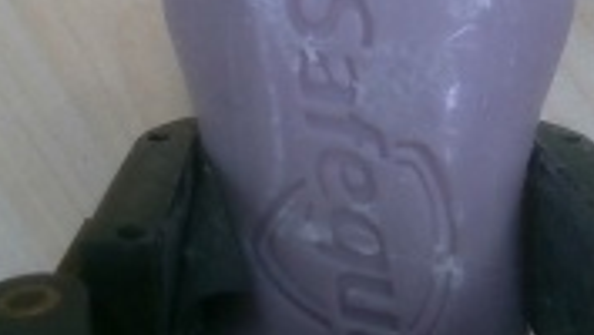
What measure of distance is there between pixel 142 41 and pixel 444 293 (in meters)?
0.080

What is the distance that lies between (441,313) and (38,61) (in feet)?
0.297

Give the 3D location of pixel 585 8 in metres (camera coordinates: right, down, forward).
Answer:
(0.054, -0.030, 0.134)

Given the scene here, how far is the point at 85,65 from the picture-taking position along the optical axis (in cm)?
13.2

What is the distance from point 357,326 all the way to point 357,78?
2.5 centimetres

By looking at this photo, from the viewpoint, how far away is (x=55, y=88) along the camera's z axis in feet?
0.434

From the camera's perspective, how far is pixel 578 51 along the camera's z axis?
0.441ft

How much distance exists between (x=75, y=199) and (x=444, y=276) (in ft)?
0.266

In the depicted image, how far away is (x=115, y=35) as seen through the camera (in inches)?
5.19

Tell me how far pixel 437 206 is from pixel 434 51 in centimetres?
1.5

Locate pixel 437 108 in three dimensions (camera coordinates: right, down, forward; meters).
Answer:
(0.014, -0.006, 0.070)

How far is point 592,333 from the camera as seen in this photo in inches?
2.81

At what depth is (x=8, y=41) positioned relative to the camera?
0.431 feet

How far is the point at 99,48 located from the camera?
132mm

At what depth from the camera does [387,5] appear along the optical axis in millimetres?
68

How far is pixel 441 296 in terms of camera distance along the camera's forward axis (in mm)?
75

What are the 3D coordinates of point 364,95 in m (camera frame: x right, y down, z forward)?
(0.006, -0.007, 0.070)
